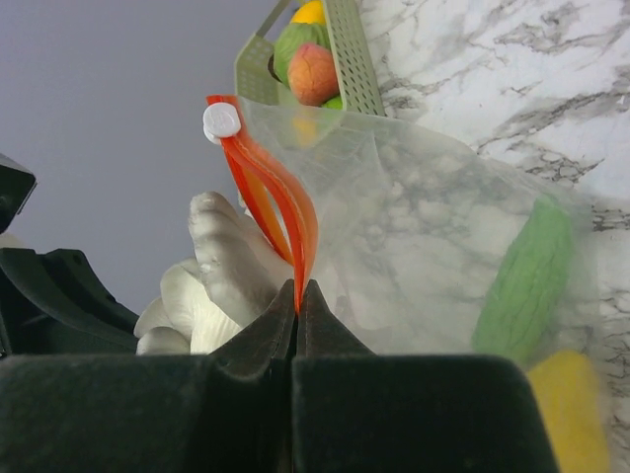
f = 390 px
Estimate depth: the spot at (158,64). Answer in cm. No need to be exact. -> 61
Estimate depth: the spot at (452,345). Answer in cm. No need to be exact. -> 34
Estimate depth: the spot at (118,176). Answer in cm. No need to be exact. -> 61
